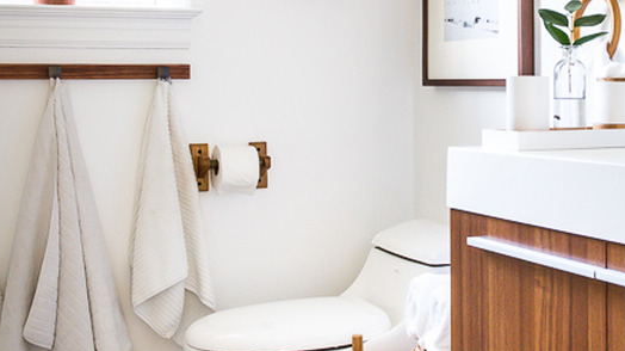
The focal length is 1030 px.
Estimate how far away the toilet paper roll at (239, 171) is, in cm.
276.8
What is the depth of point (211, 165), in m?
2.822
